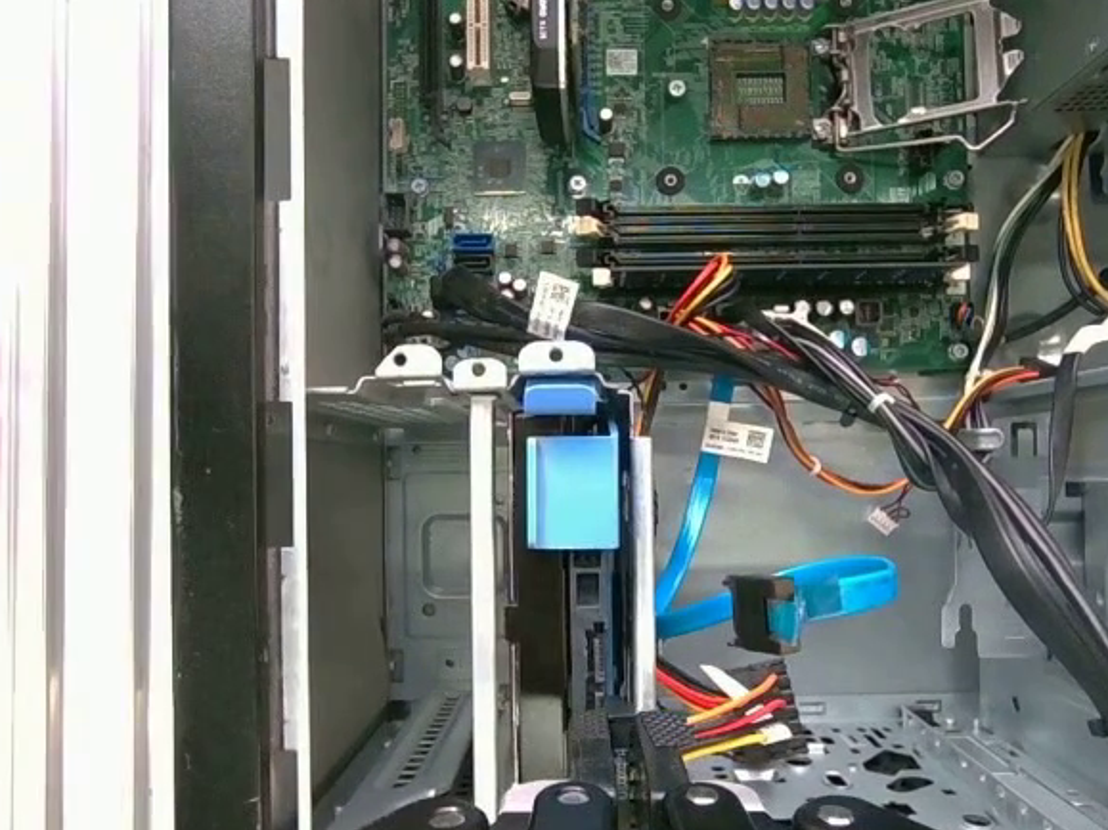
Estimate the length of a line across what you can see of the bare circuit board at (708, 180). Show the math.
Real size ≈ 24.3 cm
Edge pixels: (385, 180), (969, 180)
Size in the image = 969 − 385 = 584 px
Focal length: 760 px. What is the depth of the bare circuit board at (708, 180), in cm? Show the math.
Depth = focal length × real size ÷ size in the image = 760 × 24.3 ÷ 584 = 31.6 cm
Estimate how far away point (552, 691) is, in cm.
18.0
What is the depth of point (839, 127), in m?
0.312
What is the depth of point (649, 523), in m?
0.187
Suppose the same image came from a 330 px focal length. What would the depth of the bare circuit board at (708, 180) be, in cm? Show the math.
Depth = focal length × real size ÷ size in the image = 330 × 24.3 ÷ 584 = 13.7 cm
